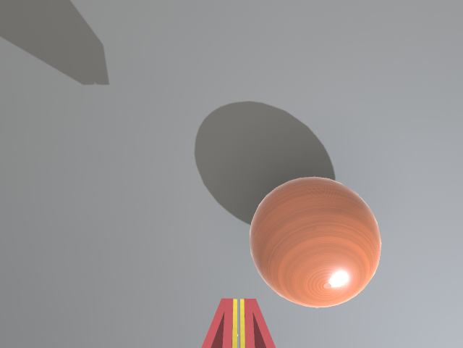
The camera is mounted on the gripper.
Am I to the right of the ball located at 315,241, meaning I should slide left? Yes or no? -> no
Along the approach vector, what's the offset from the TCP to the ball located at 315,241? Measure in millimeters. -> roughly 34 millimeters
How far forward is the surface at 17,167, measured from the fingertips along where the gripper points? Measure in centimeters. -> roughly 9.5 centimeters
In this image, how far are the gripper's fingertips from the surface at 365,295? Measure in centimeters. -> roughly 15.7 centimeters
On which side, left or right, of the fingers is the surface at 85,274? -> left
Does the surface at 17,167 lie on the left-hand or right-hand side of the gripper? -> left
